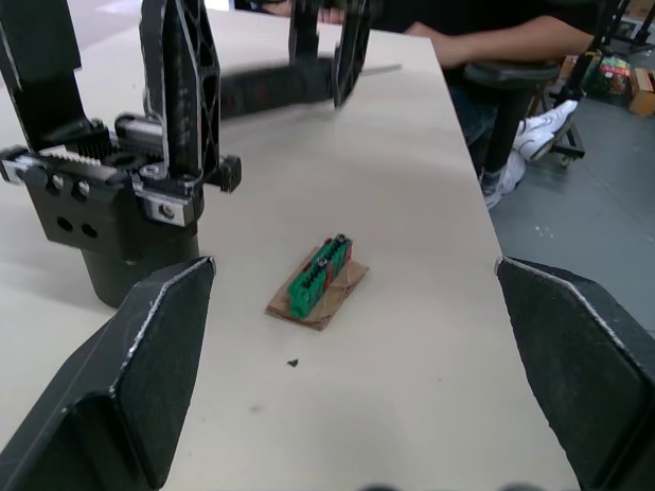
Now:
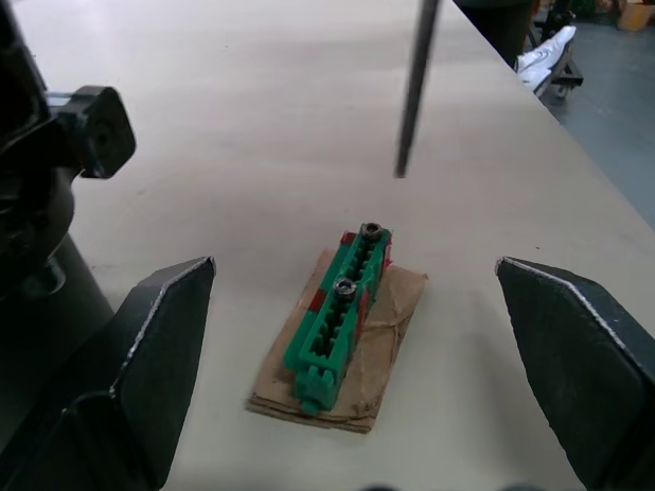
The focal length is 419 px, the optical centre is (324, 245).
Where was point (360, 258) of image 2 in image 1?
[333, 250]
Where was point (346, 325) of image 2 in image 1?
[319, 278]
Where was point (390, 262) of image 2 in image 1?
[350, 258]
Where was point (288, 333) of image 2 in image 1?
[289, 283]
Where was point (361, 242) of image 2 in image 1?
[335, 243]
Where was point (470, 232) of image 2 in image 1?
[401, 250]
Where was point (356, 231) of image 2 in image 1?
[333, 238]
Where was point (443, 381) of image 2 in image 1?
[363, 316]
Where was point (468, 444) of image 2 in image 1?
[367, 341]
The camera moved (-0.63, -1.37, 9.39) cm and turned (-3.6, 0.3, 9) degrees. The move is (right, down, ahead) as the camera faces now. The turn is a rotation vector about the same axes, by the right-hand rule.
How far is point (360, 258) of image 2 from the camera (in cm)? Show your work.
In image 1: (333, 250)
Lens distortion: small
Corrected for the turn = (333, 250) rotated by (3.6, -0.3, -9) degrees = (329, 222)
Shift in y = 222 − 258 = -36 px
Pixels from centre = 222 − 245 = -23 px
Depth = (focal length × move down − pixels from centre × move ahead) ÷ shift = (419 × (-1.37) − (-23) × 9.39) ÷ (-36) = (-574.03 − (-215.97)) ÷ (-36) = -358.06 ÷ (-36) = 9.9 cm
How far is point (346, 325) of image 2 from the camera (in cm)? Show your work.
In image 1: (319, 278)
Lens distortion: small
Corrected for the turn = (319, 278) rotated by (3.6, -0.3, -9) degrees = (320, 252)
Shift in y = 252 − 325 = -73 px
Pixels from centre = 252 − 245 = 7 px
Depth = (focal length × move down − pixels from centre × move ahead) ÷ shift = (419 × (-1.37) − 7 × 9.39) ÷ (-73) = (-574.03 − 65.73) ÷ (-73) = -639.76 ÷ (-73) = 8.8 cm
